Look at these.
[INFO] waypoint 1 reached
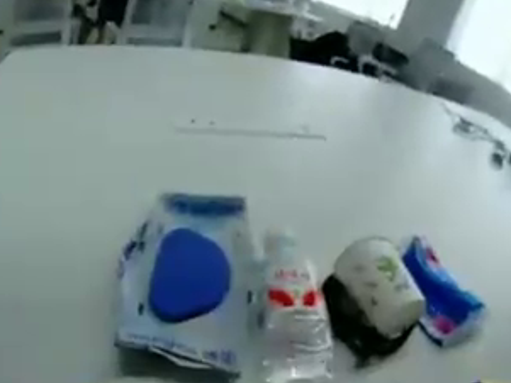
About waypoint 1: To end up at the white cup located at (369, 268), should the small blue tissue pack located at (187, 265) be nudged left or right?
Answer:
Right.
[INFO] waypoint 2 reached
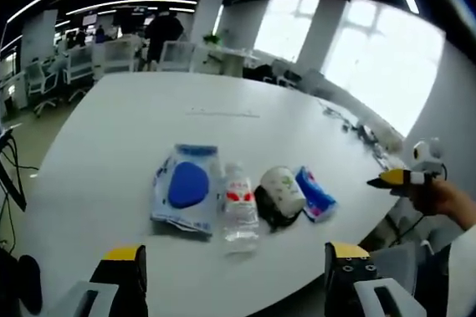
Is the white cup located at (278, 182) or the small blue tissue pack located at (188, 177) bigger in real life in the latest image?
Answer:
The small blue tissue pack.
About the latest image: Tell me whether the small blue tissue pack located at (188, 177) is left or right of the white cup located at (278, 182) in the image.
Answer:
Left.
